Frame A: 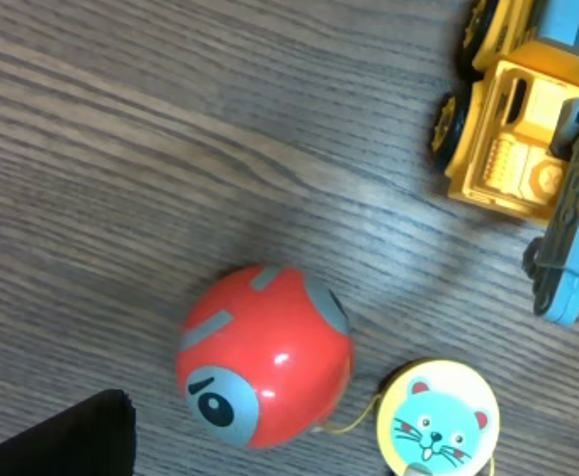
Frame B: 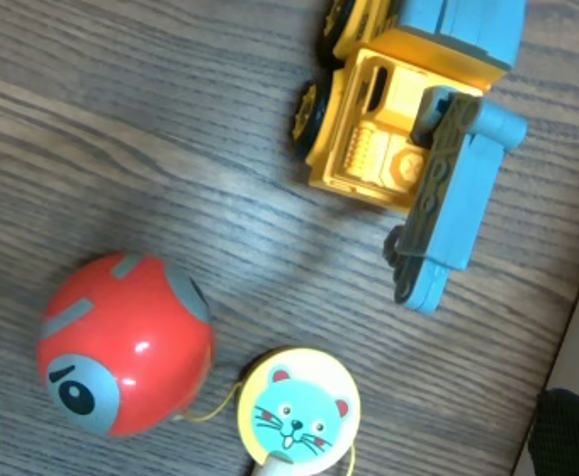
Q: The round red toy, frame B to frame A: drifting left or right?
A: right
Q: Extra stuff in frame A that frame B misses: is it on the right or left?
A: left
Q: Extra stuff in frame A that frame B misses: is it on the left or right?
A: left
